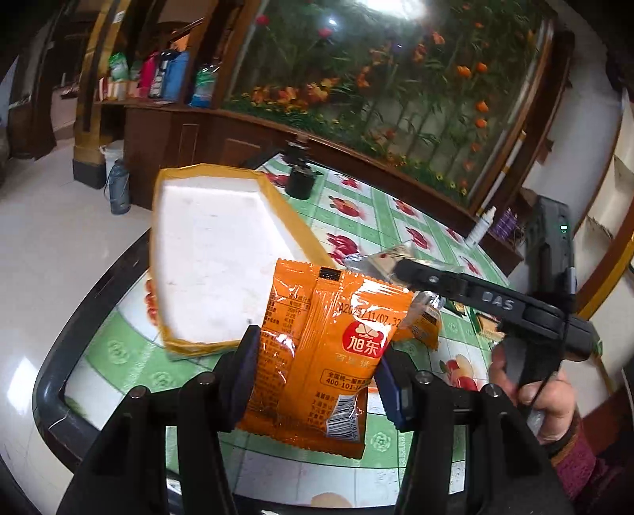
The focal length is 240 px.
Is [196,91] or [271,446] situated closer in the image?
[271,446]

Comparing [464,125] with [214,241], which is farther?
[464,125]

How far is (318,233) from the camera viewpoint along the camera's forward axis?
0.411 m

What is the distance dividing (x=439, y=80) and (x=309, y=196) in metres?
1.282

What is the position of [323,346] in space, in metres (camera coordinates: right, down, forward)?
(0.003, 0.033, 0.096)

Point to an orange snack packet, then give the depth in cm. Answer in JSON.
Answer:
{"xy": [329, 349], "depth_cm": 9.6}

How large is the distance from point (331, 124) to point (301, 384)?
1.441 m

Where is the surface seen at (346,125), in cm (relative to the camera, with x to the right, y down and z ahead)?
(18.3, -81.5, 123.6)

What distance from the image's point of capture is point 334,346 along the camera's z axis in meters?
0.096

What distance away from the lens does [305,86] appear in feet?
3.531

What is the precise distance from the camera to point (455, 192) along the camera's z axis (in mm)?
1371

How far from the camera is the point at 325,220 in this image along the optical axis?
1.502 feet

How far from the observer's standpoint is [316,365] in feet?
0.315

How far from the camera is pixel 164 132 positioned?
1047mm

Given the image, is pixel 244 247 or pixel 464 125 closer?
pixel 244 247

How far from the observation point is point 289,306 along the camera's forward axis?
4.08 inches

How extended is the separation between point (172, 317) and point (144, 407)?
157 millimetres
